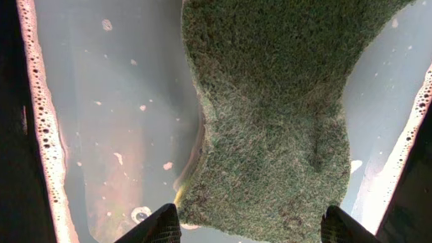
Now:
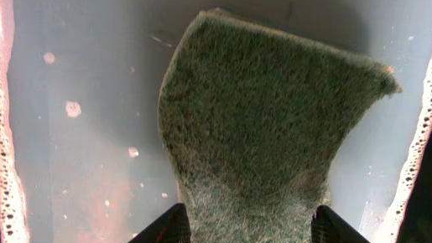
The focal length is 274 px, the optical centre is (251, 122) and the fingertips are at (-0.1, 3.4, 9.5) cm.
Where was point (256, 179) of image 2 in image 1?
[275, 87]
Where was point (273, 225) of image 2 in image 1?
[289, 136]
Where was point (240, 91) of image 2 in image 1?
out of view
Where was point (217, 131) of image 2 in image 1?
[239, 40]
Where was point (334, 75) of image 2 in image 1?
out of view
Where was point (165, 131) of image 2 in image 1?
[189, 40]
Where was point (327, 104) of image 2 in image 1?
[348, 13]
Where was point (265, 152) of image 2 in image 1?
[285, 59]
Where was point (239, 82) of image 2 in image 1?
out of view
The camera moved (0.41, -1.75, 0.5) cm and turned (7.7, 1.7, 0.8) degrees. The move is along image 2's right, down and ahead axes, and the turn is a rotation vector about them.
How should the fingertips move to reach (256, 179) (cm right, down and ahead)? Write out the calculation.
Match in image 1: (275, 87)
Lens distortion: small
Without the rotation = (275, 87) rotated by (-7.7, -1.7, -0.8) degrees = (266, 124)
Disparity in y = 124 − 179 = -55 px
Pixels from centre = 124 − 122 = 2 px
Depth = (focal length × move down − pixels from centre × move ahead) ÷ disparity = (274 × (-1.75) − 2 × 0.5) ÷ (-55) = (-479.5 − 1) ÷ (-55) = -480.5 ÷ (-55) = 8.7 cm
Right of the camera = (x − centre x) × depth ÷ focal length = (256 − 251) × 8.7 ÷ 274 = 0.2 cm
Down from the camera = (y − centre y) × depth ÷ focal length = (179 − 122) × 8.7 ÷ 274 = 1.8 cm
Offset = (right, down, depth) − fingertips = (0.2, 1.8, 8.7) − (-0.1, 3.4, 9.5) = (0.3, -1.6, -0.8) cm
Between the fingers? maybe
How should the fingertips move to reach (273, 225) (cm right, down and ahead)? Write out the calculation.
Match in image 1: (289, 136)
Lens distortion: small
Without the rotation = (289, 136) rotated by (-7.7, -1.7, -0.8) degrees = (282, 173)
Disparity in y = 173 − 225 = -52 px
Pixels from centre = 173 − 122 = 51 px
Depth = (focal length × move down − pixels from centre × move ahead) ÷ disparity = (274 × (-1.75) − 51 × 0.5) ÷ (-52) = (-479.5 − 25.5) ÷ (-52) = -505 ÷ (-52) = 9.7 cm
Right of the camera = (x − centre x) × depth ÷ focal length = (273 − 251) × 9.7 ÷ 274 = 0.8 cm
Down from the camera = (y − centre y) × depth ÷ focal length = (225 − 122) × 9.7 ÷ 274 = 3.6 cm
Offset = (right, down, depth) − fingertips = (0.8, 3.6, 9.7) − (-0.1, 3.4, 9.5) = (0.9, 0.2, 0.2) cm
Between the fingers? yes
